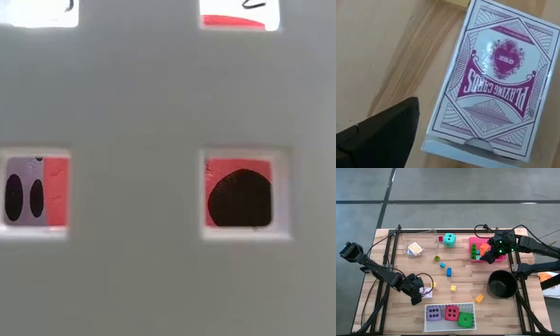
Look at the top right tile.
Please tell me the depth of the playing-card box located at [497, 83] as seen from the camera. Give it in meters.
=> The range from the camera to the playing-card box located at [497, 83] is 0.136 meters.
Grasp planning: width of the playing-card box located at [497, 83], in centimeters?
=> The width across the playing-card box located at [497, 83] works out to 6.4 centimeters.
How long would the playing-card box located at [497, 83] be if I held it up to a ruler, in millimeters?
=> The overall length of the playing-card box located at [497, 83] works out to 97 millimeters.
